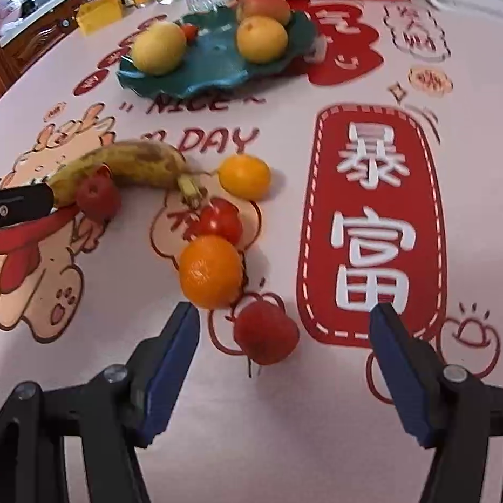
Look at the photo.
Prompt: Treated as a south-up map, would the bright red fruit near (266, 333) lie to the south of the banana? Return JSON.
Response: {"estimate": "no"}

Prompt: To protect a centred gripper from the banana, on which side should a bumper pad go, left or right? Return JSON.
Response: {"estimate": "left"}

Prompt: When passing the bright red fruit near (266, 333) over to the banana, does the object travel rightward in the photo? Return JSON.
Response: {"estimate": "no"}

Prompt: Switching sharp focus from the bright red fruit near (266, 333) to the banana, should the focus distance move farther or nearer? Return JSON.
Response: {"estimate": "farther"}

